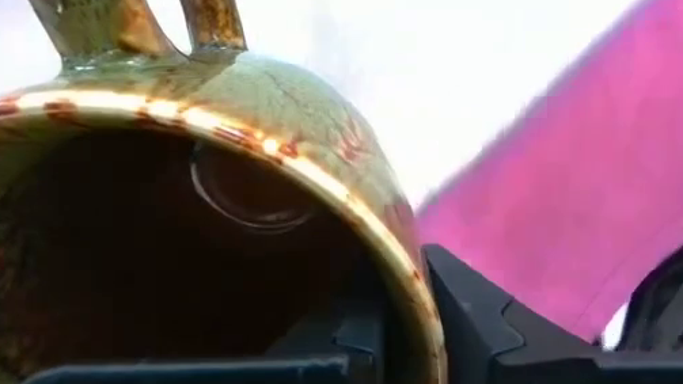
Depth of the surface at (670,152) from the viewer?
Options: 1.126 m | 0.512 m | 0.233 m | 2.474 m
0.233 m
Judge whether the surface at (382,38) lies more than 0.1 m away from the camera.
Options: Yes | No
Yes
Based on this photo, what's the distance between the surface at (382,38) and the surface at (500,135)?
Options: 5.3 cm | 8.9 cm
8.9 cm
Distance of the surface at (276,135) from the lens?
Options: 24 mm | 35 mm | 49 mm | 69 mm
69 mm
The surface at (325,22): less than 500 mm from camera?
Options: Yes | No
Yes
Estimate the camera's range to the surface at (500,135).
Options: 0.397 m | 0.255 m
0.255 m
